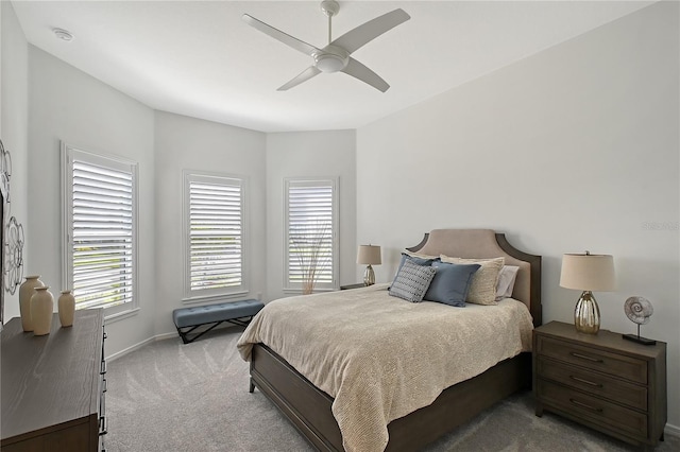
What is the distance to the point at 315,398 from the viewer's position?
2057 mm

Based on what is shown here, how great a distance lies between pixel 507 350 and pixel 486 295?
47 centimetres

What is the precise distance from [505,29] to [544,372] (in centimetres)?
272

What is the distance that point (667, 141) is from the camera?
2.34 meters

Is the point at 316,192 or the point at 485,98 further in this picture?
the point at 316,192

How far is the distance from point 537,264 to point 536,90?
1.62 m

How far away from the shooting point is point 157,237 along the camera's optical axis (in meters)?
4.39

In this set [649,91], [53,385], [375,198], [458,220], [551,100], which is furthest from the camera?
[375,198]

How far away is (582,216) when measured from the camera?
275 centimetres

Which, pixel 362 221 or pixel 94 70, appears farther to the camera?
pixel 362 221

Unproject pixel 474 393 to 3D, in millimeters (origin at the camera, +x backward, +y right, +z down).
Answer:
(-2336, 956, 1191)

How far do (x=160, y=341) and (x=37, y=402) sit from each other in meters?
3.61

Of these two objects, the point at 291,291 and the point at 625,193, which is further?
the point at 291,291

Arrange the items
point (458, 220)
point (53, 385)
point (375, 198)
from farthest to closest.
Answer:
point (375, 198)
point (458, 220)
point (53, 385)

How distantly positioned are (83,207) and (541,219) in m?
4.50

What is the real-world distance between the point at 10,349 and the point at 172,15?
234 cm

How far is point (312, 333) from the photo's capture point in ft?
7.13

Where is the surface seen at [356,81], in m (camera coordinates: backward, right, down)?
(-3.55, 0.18, -1.57)

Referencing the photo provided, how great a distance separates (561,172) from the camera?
9.48 ft

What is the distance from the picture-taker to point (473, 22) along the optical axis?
254cm

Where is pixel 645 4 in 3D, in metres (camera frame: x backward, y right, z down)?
(-2.41, 2.24, -1.62)

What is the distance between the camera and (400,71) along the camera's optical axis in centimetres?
331

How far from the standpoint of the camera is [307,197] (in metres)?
5.26
